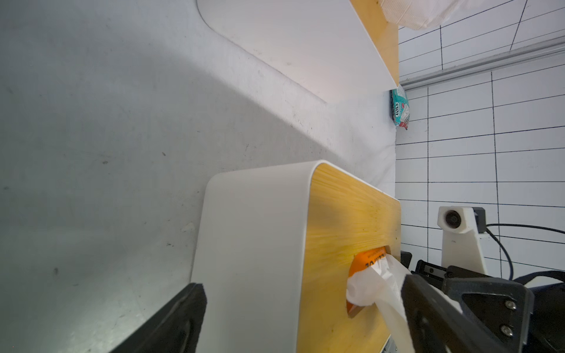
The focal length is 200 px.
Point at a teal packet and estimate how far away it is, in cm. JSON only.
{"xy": [401, 109], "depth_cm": 62.4}
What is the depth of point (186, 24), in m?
0.134
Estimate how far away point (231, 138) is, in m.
0.163
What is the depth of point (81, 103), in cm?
9.6
